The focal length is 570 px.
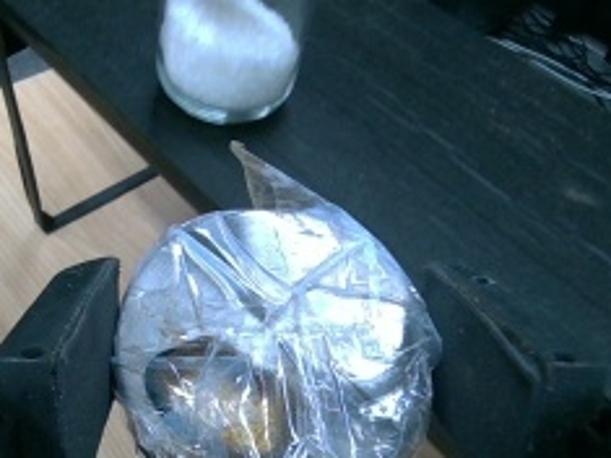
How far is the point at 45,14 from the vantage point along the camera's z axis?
0.266 metres

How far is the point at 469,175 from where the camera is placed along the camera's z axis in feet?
0.839

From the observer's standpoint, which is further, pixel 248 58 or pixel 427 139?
pixel 427 139

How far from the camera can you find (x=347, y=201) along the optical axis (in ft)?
0.755

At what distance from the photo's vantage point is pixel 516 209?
24.9 cm

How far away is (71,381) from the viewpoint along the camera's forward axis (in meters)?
0.068

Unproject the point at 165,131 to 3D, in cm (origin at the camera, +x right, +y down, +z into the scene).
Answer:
(-5.9, -4.1, 23.3)

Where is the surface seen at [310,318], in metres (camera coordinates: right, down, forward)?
(0.001, 0.013, 0.083)

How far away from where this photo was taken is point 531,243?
0.238 metres

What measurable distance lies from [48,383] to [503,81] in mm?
290

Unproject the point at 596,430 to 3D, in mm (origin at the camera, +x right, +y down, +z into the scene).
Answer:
(35, 25, 74)

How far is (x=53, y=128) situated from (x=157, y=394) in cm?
50.0

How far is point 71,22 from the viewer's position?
0.266m

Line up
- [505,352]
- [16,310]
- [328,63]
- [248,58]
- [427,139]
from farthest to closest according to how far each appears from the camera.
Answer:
[16,310] → [328,63] → [427,139] → [248,58] → [505,352]

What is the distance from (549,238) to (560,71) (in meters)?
1.901

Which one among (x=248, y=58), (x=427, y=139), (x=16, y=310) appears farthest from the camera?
(x=16, y=310)

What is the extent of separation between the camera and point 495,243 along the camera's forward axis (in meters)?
0.234

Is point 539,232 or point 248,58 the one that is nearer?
point 248,58

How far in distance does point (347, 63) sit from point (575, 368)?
238 millimetres

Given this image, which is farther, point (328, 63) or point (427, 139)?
point (328, 63)

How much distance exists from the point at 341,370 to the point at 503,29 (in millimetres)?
2143

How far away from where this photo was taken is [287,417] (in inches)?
2.95
